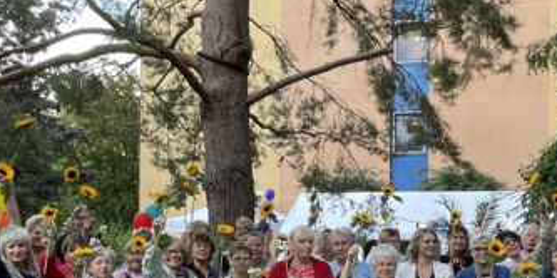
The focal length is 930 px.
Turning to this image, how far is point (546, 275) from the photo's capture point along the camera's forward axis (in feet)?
21.2

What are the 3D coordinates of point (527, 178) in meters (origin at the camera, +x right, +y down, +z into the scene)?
(2.66, 0.42, 9.89)

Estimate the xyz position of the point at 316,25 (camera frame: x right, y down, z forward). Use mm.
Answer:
(484, -1412, 11696)

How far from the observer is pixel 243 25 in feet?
32.9

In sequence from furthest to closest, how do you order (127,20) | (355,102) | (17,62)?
(355,102)
(17,62)
(127,20)

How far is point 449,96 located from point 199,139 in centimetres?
353

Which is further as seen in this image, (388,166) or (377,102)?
(388,166)

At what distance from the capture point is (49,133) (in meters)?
18.1

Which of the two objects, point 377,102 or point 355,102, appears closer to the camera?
point 377,102

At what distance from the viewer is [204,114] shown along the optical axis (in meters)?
9.82

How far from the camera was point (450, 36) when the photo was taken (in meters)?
9.40

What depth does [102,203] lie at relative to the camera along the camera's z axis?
28928mm

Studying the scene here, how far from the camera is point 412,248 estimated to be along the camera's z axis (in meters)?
6.83

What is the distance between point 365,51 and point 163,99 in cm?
285

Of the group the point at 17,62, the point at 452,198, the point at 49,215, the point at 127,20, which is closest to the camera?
the point at 49,215

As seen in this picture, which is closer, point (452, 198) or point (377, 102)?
point (377, 102)

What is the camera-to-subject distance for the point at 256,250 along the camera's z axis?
6.89 meters

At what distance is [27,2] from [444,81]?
4.50 metres

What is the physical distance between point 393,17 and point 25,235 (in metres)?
5.17

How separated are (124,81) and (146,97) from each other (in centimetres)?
83

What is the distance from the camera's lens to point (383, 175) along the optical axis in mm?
20790

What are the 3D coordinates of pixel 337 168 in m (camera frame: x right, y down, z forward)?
(0.74, 0.37, 11.67)

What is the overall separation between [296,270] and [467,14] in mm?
3912
